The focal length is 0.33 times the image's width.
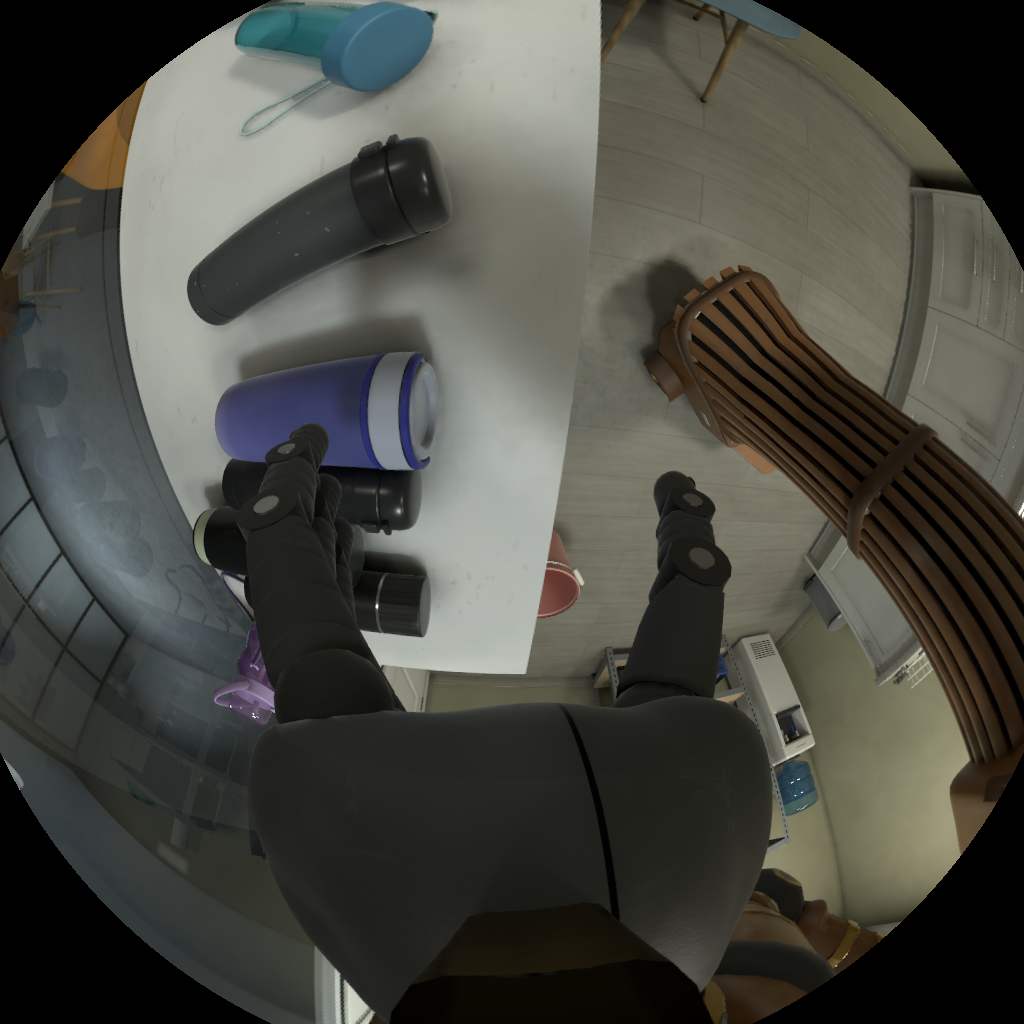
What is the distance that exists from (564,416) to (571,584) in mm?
1028

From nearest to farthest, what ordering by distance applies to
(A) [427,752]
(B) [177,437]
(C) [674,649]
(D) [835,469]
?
(A) [427,752]
(C) [674,649]
(B) [177,437]
(D) [835,469]

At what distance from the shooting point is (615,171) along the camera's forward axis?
0.566 meters

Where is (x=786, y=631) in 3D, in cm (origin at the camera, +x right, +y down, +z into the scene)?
(222.8, 97.0, 201.7)

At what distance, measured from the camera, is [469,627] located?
0.441m

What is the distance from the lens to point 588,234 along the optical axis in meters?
0.179

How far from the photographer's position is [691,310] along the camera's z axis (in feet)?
1.926

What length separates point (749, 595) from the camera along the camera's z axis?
1.656 meters

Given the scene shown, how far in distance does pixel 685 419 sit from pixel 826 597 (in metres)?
1.670

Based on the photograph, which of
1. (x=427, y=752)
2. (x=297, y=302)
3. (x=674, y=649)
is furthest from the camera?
(x=297, y=302)

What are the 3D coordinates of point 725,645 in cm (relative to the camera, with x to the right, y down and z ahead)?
(142.0, 88.8, 183.9)

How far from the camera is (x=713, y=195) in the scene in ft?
1.855

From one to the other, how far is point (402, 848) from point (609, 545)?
142.0 centimetres

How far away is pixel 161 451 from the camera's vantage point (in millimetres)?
262

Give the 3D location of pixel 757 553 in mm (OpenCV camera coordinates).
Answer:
(1271, 215, 1440)

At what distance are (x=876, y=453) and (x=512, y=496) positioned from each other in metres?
0.594

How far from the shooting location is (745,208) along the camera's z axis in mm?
568

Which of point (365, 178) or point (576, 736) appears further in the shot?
point (365, 178)

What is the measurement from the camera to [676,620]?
0.072m

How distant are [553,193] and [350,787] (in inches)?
11.23

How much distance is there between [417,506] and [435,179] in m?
0.238

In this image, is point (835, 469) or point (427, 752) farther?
point (835, 469)

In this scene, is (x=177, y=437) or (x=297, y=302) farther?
(x=177, y=437)
